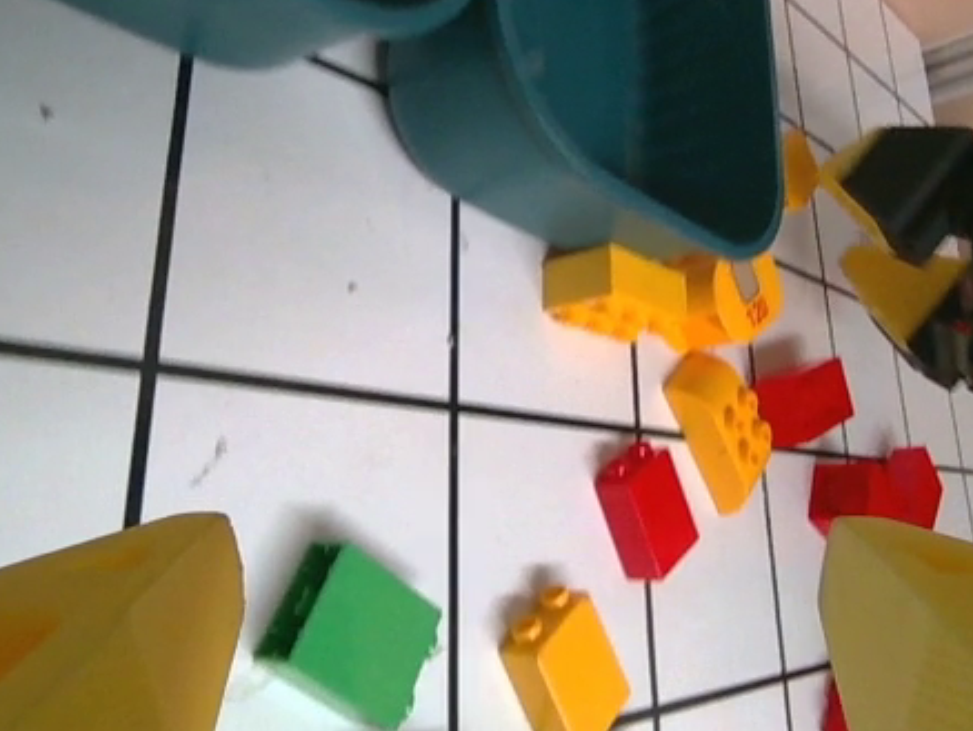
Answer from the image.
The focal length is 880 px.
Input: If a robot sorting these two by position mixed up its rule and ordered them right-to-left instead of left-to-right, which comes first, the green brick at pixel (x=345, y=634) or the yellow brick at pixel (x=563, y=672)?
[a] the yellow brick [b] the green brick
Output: a
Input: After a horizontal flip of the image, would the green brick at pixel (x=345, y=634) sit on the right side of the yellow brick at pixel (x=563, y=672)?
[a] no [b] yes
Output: b
